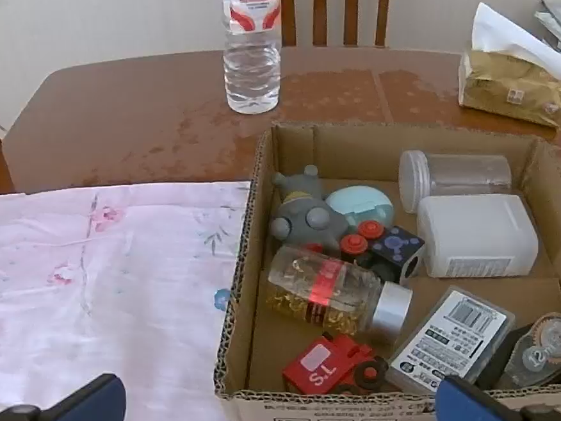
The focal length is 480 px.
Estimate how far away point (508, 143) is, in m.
0.38
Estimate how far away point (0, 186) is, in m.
0.46
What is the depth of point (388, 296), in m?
0.29
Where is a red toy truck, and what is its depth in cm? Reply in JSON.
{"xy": [328, 366], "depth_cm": 28.0}
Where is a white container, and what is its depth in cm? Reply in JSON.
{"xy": [476, 234], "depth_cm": 32.3}
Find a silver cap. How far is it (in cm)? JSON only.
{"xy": [392, 309], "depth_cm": 28.6}
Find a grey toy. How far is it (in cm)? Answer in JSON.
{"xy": [303, 217], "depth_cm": 33.7}
